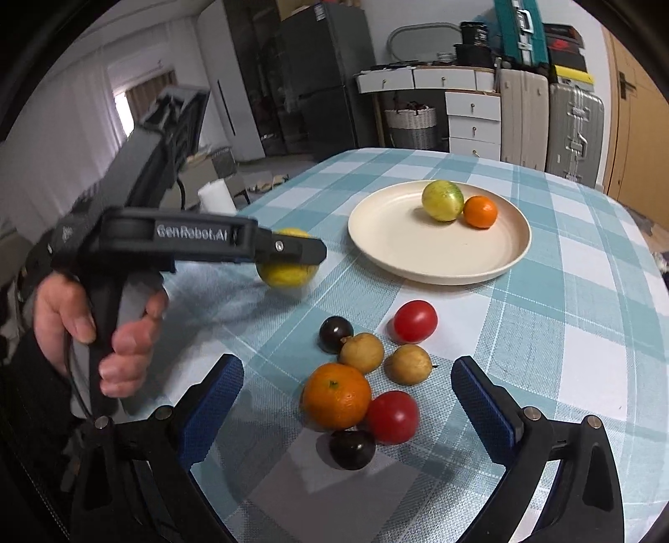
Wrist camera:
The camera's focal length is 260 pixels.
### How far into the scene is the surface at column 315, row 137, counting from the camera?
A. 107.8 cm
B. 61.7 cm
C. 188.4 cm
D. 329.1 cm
C.

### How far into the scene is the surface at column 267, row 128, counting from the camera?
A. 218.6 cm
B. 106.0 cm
A.

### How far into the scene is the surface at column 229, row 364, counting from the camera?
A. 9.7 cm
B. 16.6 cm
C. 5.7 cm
A.

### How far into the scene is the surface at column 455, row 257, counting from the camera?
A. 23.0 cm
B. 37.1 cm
A.

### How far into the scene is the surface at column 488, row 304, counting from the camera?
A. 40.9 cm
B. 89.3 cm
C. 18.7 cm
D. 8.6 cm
C.

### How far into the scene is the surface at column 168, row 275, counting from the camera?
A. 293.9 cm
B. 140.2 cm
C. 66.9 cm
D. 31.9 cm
D.

